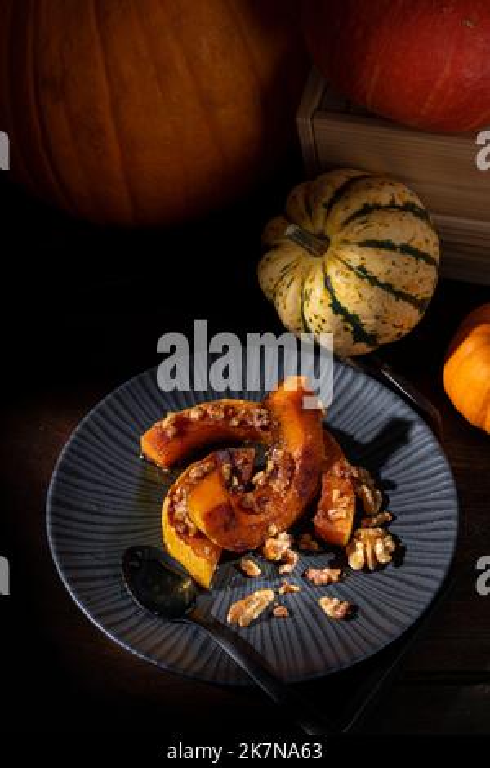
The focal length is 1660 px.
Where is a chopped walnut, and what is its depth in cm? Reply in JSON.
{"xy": [369, 548], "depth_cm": 103.5}
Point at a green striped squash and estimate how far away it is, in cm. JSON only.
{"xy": [351, 260], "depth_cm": 110.6}
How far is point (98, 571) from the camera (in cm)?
103.4
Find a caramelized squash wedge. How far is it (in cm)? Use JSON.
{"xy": [271, 484], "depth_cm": 105.4}
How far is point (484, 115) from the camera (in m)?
1.087
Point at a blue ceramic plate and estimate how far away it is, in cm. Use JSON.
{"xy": [299, 641], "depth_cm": 100.0}
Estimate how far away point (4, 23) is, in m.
1.139
